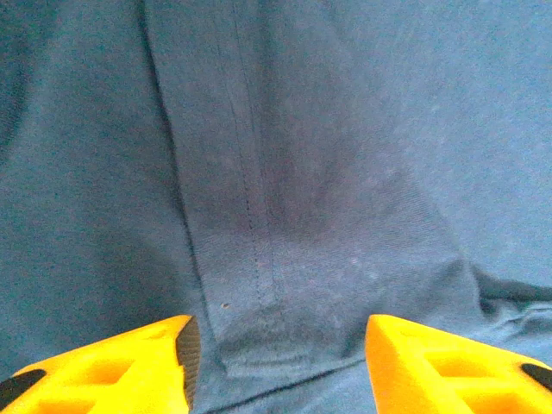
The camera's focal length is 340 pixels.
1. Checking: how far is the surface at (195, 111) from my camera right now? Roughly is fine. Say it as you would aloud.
four inches
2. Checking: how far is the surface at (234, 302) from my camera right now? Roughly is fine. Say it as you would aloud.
five inches
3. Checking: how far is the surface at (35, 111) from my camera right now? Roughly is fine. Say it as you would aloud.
three inches
